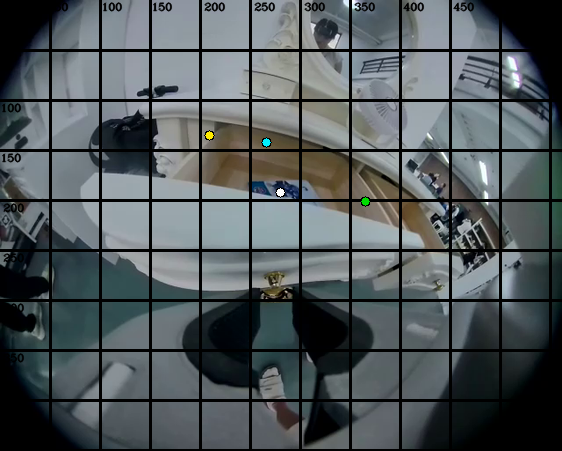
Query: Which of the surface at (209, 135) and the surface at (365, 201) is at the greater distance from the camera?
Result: The surface at (365, 201).
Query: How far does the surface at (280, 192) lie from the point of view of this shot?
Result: Around 25.7cm.
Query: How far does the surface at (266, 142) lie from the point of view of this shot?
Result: Around 26.5cm.
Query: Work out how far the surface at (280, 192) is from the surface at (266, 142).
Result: Around 12.1cm.
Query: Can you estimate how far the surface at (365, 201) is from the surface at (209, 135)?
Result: Around 32.0cm.
